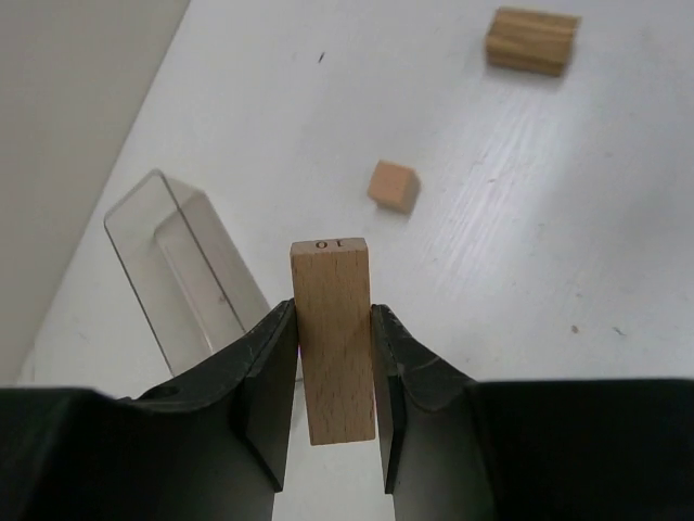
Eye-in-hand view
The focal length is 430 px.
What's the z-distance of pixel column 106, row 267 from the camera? Looks like 0.466 meters.
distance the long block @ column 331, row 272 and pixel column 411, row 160 About 0.250 meters, straight-line.
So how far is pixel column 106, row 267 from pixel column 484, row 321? About 0.400 meters.
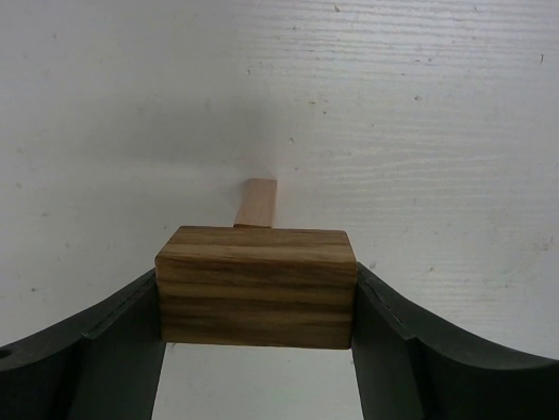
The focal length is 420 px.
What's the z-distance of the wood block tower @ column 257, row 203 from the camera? Looks like 0.196 meters.
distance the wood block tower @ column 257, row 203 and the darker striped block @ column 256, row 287 About 0.077 meters, straight-line.
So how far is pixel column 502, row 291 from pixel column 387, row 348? About 0.178 meters.
